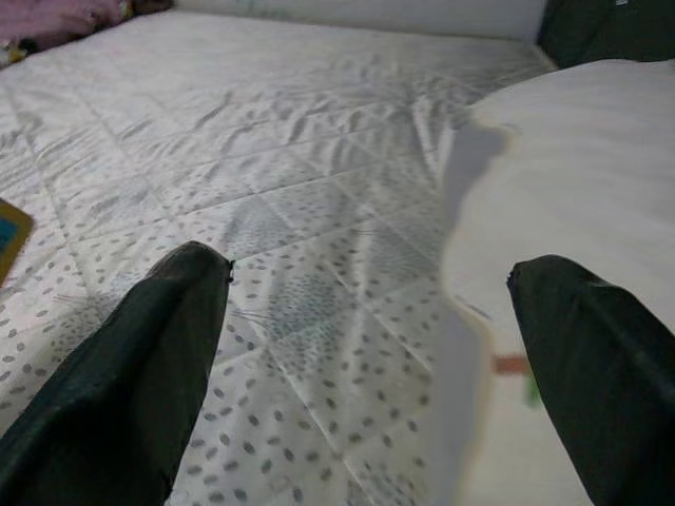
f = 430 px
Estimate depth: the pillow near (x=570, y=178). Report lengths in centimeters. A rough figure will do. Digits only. 27
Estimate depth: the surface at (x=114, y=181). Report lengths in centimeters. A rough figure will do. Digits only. 52
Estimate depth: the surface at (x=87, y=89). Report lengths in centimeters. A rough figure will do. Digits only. 76
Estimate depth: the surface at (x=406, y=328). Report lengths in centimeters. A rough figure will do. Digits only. 36
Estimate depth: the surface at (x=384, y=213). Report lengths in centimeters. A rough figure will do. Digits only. 50
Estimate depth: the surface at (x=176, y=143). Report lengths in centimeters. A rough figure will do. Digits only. 60
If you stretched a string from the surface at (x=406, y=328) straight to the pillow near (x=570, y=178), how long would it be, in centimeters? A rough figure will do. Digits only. 17
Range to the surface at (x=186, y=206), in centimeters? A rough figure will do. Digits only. 48
